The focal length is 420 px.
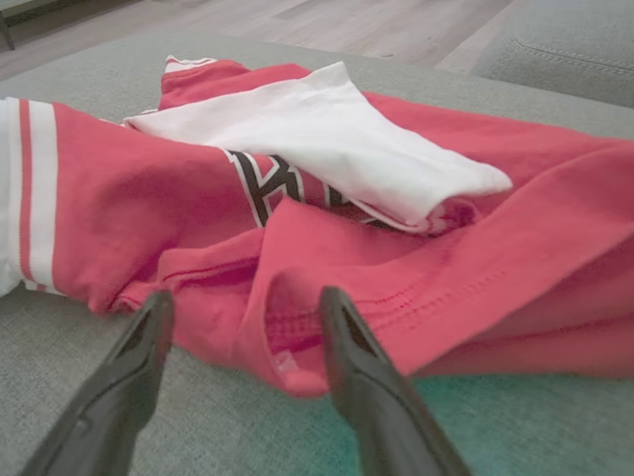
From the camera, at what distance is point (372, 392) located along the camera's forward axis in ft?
0.251

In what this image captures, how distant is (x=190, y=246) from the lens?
0.539ft

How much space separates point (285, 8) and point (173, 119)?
70.53 inches

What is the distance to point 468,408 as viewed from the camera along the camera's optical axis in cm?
12.9

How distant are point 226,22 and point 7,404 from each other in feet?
5.902

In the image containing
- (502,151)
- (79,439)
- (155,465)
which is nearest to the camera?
(79,439)

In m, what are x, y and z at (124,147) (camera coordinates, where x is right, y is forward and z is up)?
(-0.075, 0.157, 0.036)

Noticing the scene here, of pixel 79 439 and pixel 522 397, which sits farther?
pixel 522 397

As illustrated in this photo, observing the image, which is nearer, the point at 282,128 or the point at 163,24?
the point at 282,128

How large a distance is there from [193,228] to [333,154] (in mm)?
62

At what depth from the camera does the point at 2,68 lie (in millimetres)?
1384

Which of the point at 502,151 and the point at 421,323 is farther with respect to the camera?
the point at 502,151

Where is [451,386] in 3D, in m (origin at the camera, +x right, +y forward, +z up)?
(0.041, 0.135, -0.046)

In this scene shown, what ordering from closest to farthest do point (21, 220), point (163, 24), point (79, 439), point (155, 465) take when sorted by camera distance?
point (79, 439), point (155, 465), point (21, 220), point (163, 24)

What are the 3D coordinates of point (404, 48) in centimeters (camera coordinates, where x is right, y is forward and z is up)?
(26.2, 140.3, 58.5)

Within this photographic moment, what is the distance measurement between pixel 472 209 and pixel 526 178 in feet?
0.111

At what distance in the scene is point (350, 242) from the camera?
160mm

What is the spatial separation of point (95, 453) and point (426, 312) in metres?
0.094

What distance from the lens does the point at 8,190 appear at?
143 mm

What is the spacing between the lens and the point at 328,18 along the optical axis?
5.455ft

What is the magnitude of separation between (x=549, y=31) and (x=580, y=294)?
1.562ft

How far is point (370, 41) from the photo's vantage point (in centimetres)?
146.8

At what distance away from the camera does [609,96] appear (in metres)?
0.467
